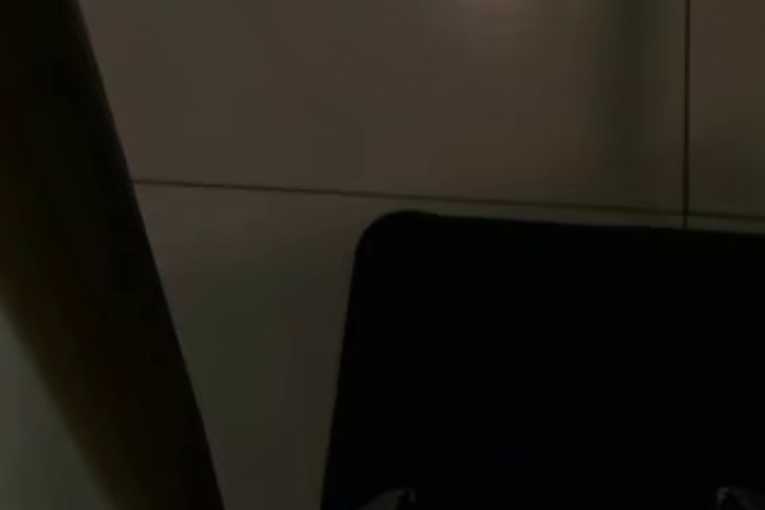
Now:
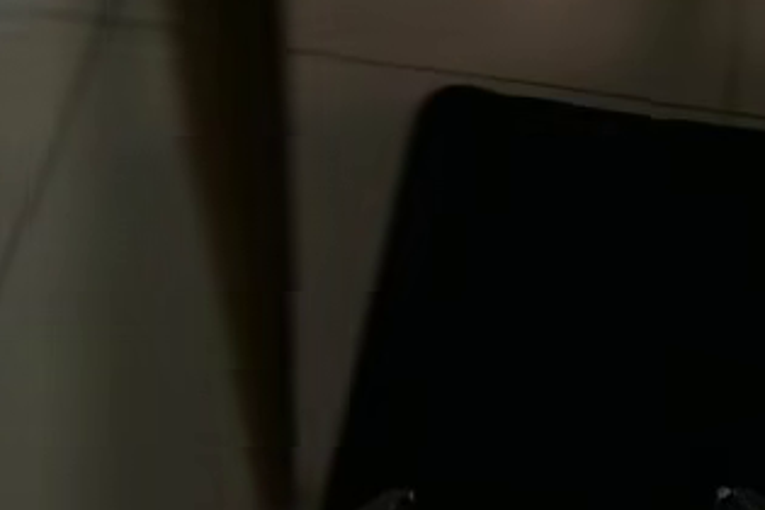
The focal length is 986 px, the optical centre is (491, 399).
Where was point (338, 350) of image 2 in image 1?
out of view
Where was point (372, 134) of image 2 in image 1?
[314, 273]
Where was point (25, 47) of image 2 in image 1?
out of view
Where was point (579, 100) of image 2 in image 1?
[527, 216]
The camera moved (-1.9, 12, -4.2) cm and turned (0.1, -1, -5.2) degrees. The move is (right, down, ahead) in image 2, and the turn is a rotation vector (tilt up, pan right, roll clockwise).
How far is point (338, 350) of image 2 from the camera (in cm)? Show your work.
In image 1: out of view, so can't triangulate
Depth by eye ≈ 81.3 cm
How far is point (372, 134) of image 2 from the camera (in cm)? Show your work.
In image 1: (314, 273)
Lens distortion: small
With the camera's turn undone = (314, 273) rotated by (-0.1, 1, 5.2) degrees = (344, 260)
Parallax in y = 260 − 134 = 126 px
Pixels from centre = 260 − 399 = -139 px
Depth = (focal length × move down − pixels from centre × move ahead) ÷ parallax = (986 × 12 − (-139) × (-4.2)) ÷ 126 = (11832 − 583.8) ÷ 126 = 11248.2 ÷ 126 = 89.3 cm
